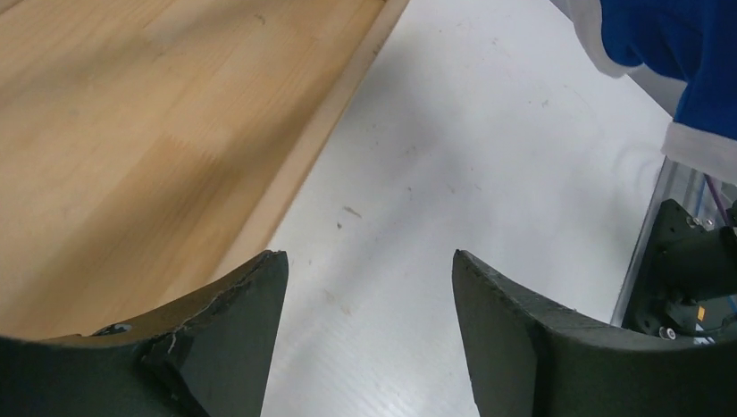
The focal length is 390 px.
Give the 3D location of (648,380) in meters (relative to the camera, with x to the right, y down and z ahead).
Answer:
(0.035, 0.022, 0.048)

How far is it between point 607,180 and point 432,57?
24.1 centimetres

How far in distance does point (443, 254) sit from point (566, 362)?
0.824ft

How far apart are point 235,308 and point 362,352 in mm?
176

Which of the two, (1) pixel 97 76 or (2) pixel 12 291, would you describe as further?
(1) pixel 97 76

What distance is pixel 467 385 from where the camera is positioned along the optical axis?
273 millimetres

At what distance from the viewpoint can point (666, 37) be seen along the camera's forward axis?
18.6 cm

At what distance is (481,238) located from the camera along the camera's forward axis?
0.333m

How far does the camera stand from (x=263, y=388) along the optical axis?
12.2 centimetres

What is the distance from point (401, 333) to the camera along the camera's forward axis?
0.271m

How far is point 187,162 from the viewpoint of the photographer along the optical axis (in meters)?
0.268

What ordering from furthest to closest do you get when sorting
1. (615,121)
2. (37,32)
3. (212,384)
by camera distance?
(615,121) > (37,32) > (212,384)

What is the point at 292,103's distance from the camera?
321 millimetres

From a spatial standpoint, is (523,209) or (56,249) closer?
(56,249)

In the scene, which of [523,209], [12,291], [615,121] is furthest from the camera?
[615,121]

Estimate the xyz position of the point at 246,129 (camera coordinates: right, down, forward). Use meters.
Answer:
(-0.091, -0.057, 0.295)

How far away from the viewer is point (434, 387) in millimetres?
263

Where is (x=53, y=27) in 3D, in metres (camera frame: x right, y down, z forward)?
(-0.215, -0.124, 0.271)

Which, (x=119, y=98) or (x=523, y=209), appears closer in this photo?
(x=119, y=98)

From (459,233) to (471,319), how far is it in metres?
0.208

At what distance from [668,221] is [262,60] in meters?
0.463

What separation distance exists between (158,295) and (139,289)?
10 millimetres

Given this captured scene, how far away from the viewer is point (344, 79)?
0.353 m
